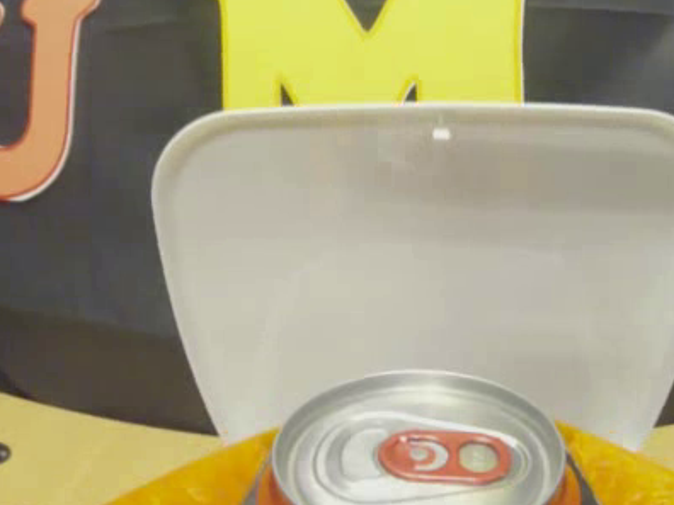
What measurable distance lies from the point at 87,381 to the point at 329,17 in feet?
1.995

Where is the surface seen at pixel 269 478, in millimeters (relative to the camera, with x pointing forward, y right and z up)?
(107, -16, -55)

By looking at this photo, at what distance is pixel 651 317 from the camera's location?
173mm

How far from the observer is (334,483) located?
97 mm

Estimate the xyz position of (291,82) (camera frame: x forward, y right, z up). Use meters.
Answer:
(0.502, -0.047, 0.184)

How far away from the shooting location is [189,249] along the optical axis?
0.179 metres

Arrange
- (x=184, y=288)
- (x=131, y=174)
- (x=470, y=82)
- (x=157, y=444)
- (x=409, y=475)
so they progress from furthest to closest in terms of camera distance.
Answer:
(x=157, y=444)
(x=131, y=174)
(x=470, y=82)
(x=184, y=288)
(x=409, y=475)

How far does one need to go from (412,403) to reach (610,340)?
108 millimetres

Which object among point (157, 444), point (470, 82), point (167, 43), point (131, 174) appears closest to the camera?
point (470, 82)

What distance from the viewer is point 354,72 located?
0.485m

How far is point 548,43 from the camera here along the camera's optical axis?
0.432 m

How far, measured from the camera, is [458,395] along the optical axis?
0.115m

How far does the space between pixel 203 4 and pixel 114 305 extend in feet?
1.320

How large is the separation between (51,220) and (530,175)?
606mm

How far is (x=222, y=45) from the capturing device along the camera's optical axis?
507 mm

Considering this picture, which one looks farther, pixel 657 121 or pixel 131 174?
pixel 131 174

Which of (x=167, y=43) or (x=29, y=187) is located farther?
(x=29, y=187)

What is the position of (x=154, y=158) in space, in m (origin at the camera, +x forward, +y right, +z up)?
(0.562, -0.202, 0.110)

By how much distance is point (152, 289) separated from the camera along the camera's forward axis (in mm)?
611

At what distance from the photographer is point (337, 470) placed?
0.100 meters

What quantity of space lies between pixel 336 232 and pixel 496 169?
0.056 m

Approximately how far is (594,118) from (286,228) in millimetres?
105

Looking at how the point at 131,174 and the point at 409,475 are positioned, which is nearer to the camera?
the point at 409,475
